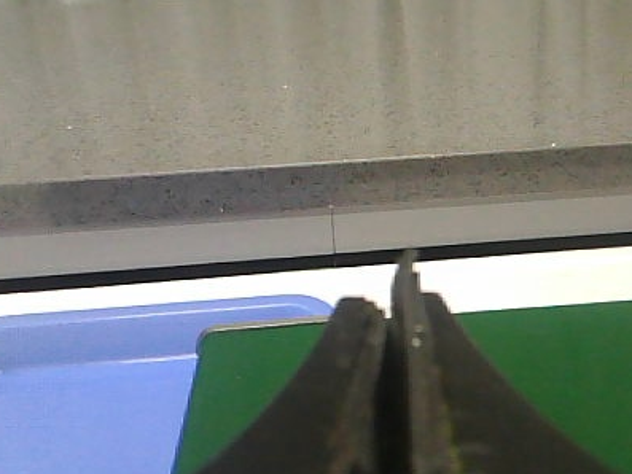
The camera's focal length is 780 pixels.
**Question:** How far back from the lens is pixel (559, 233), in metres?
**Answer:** 0.627

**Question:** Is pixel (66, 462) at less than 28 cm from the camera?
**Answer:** No.

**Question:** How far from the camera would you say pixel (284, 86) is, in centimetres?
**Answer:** 76.8

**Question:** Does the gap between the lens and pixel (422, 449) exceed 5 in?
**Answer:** No.

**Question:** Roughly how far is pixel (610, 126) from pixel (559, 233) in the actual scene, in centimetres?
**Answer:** 9.6

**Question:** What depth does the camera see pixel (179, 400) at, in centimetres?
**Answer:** 52.0

